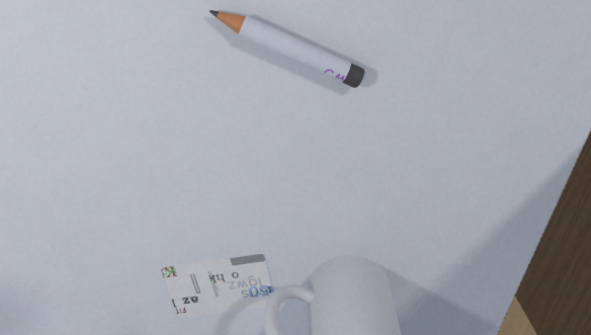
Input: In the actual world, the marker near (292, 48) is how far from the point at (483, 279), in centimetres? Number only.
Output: 24.7
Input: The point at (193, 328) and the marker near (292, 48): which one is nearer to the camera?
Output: marker near (292, 48)
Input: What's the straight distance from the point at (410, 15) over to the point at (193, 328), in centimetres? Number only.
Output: 31.2
